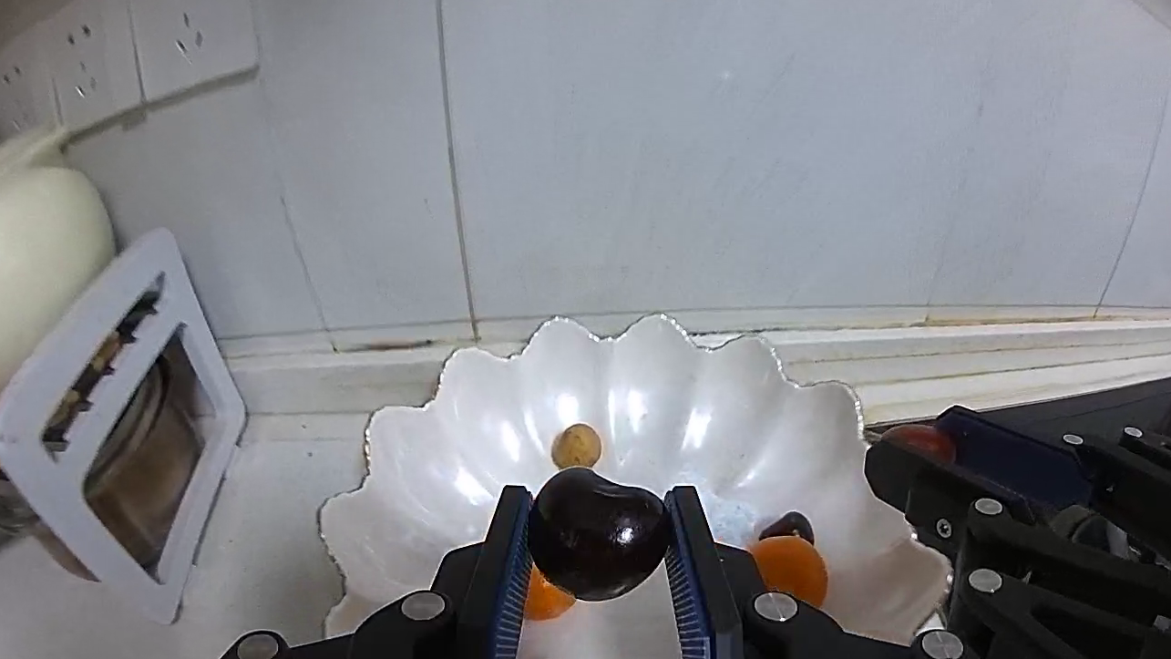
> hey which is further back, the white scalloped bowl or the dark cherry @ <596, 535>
It's the white scalloped bowl.
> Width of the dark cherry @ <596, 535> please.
Just about 1.1 inches.
